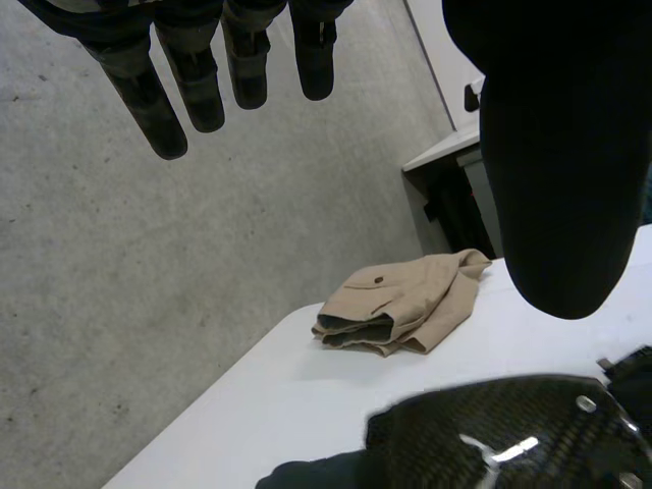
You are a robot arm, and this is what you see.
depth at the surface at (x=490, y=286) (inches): 23.4
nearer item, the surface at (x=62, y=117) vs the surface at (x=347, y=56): surface at (x=62, y=117)
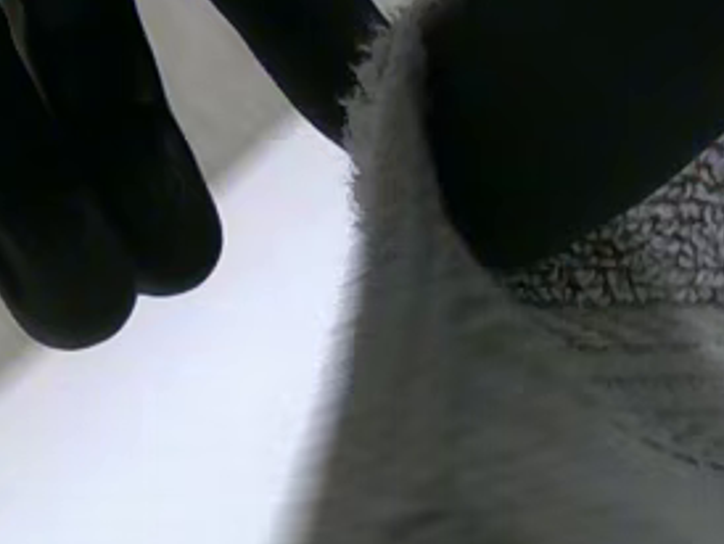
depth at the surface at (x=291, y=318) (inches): 20.3
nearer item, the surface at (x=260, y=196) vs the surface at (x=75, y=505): surface at (x=75, y=505)
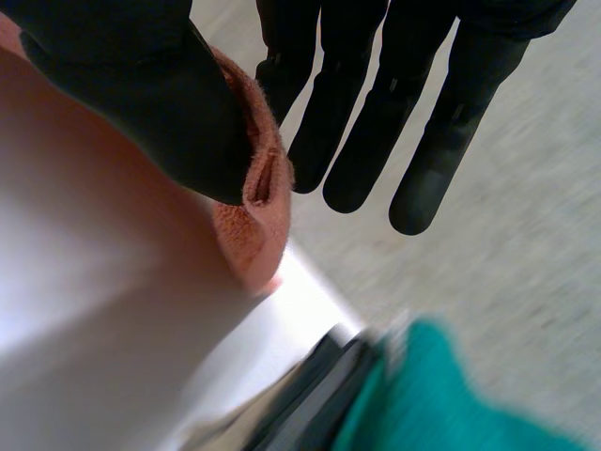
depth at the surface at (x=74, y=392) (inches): 7.3
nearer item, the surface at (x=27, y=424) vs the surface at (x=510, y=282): surface at (x=27, y=424)
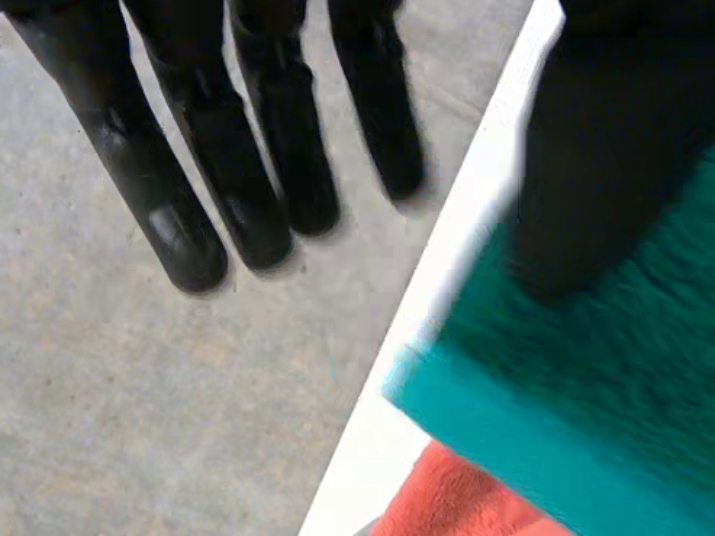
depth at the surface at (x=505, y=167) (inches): 18.0
